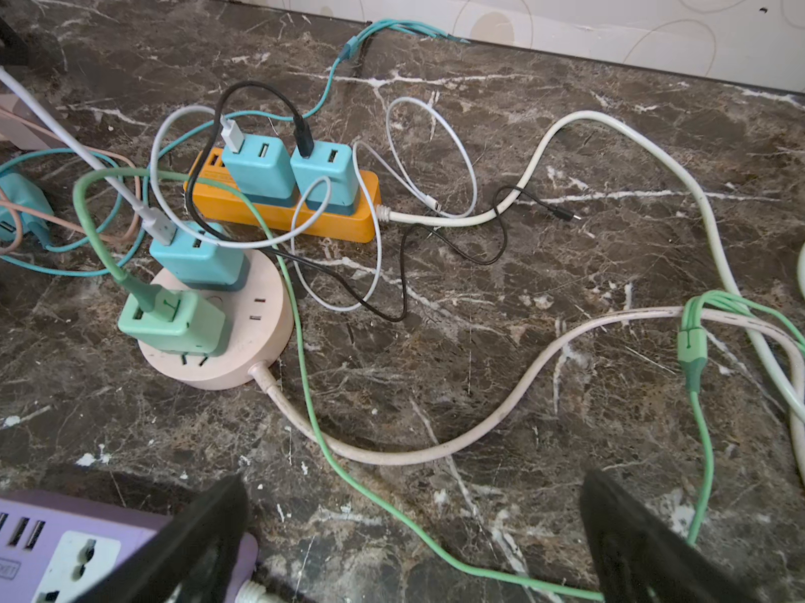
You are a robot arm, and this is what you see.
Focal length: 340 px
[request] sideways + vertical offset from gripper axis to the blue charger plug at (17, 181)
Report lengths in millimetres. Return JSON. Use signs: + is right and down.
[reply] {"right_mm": -328, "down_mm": -43}
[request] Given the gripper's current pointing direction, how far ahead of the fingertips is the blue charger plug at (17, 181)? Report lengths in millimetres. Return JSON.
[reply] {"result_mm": 233}
